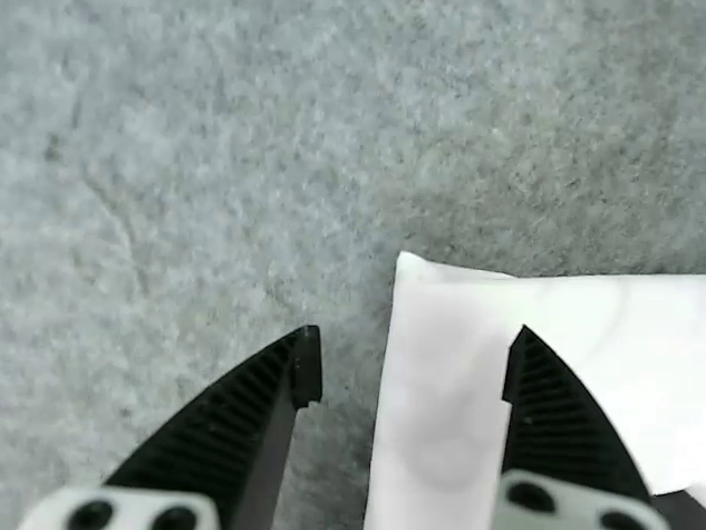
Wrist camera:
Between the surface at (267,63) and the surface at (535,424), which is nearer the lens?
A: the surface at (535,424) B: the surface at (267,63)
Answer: A
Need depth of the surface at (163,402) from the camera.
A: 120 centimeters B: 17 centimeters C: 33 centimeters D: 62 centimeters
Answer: B
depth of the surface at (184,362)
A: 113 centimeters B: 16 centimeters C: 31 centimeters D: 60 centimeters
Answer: B
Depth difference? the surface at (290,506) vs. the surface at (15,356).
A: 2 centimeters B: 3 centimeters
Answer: B
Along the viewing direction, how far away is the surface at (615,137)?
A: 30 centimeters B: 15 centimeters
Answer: B
